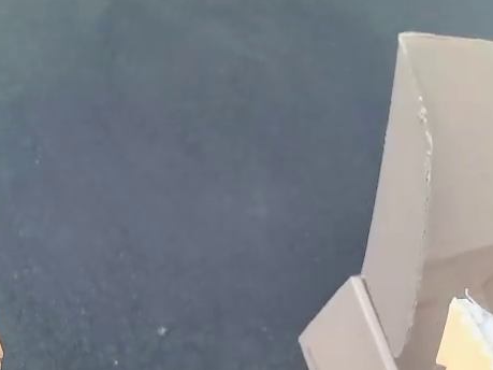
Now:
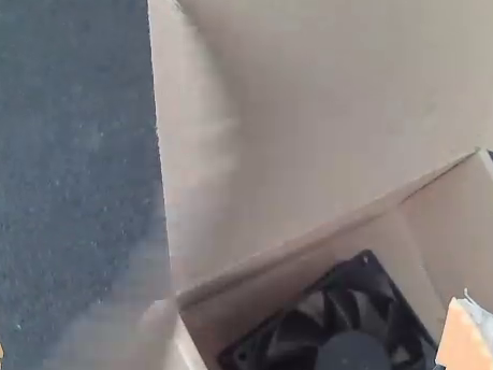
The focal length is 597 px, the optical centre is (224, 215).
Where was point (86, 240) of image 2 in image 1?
[257, 282]
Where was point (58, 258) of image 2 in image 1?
[235, 292]
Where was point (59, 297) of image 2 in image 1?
[234, 320]
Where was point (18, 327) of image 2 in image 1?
[199, 339]
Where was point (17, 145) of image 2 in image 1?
[203, 206]
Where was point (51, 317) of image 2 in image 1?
[227, 334]
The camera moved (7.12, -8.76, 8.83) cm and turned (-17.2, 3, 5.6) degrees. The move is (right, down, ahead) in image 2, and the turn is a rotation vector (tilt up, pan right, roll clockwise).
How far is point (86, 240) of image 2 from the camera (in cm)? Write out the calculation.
Match in image 1: (257, 282)
Lens distortion: small
Corrected for the turn = (257, 282) rotated by (17.2, -3, -5.6) degrees = (223, 99)
Parallax in y = 99 - 240 = -141 px
Pixels from centre = 99 - 215 = -116 px
Depth = (focal length * move down - pixels from centre * move ahead) / parallax = (597 * (-8.76) - (-116) * 8.83) / (-141) = (-5229.72 - (-1024.28)) / (-141) = -4205.44 / (-141) = 29.8 cm
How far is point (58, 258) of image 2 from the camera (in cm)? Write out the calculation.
Match in image 1: (235, 292)
Lens distortion: too large to triangulate
Depth by eye: about 29.3 cm
